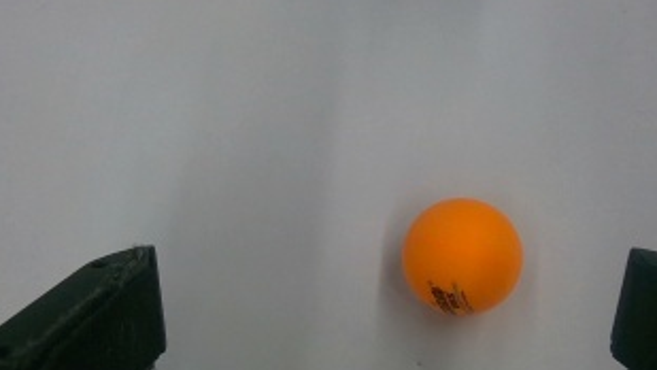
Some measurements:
Prompt: Edge to edge, how wide is the orange ball? Measure in centimetres. No need to be exact.
Response: approximately 4 centimeters

